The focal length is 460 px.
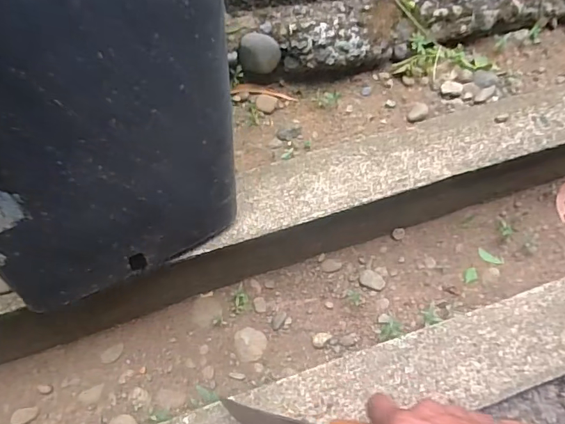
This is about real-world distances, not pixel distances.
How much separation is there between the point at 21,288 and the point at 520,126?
777mm

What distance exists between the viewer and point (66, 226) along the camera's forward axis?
45.5 cm

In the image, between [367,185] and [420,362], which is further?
[367,185]

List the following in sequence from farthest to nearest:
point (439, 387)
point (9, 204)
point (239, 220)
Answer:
point (239, 220) > point (439, 387) > point (9, 204)

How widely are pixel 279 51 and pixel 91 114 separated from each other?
1.356ft

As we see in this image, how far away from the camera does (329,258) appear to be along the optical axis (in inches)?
32.18

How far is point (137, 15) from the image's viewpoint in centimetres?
36.6

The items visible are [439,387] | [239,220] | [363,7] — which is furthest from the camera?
[363,7]

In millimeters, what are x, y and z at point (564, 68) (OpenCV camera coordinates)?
(499, -256, 889)

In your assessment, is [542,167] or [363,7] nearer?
[363,7]

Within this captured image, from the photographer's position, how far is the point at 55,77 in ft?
1.168

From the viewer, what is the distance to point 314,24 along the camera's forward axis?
0.734 meters

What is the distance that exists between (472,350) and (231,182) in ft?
1.199

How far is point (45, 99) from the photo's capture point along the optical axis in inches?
14.20

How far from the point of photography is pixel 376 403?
33.7 cm

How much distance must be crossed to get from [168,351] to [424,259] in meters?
0.478

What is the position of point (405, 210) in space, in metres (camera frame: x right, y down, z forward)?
(0.204, -0.001, 0.803)

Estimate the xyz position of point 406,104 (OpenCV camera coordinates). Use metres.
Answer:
(0.208, -0.182, 0.818)

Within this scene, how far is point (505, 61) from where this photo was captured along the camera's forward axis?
882 mm

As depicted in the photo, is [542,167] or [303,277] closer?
[303,277]

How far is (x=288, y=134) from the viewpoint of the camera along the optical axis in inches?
29.40

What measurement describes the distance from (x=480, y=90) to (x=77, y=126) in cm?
69.0

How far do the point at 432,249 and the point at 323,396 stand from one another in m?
0.420
